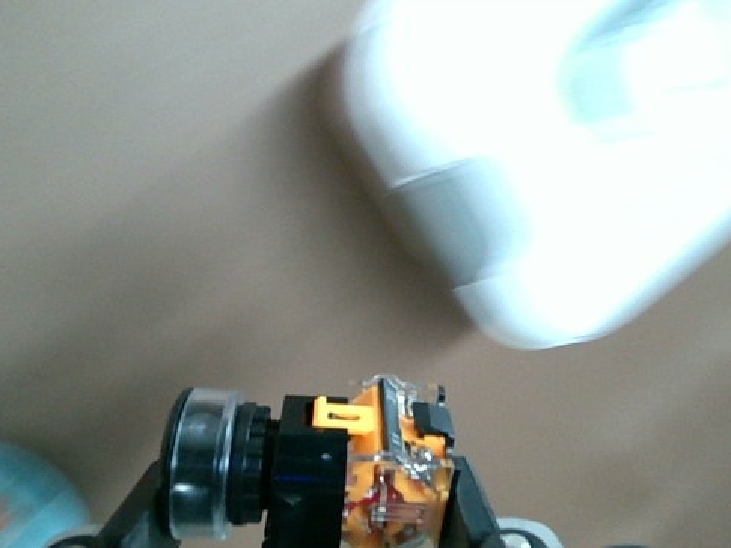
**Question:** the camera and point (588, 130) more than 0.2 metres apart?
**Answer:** Yes

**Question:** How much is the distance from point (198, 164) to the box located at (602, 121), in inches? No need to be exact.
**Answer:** It's about 10 inches.

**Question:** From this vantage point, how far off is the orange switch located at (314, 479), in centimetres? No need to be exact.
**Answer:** Maybe 13 centimetres.

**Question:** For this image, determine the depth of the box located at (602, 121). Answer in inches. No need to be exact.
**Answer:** Roughly 13 inches from the viewpoint.

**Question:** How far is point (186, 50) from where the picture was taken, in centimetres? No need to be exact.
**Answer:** Roughly 39 centimetres from the viewpoint.

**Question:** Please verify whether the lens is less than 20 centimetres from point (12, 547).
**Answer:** No

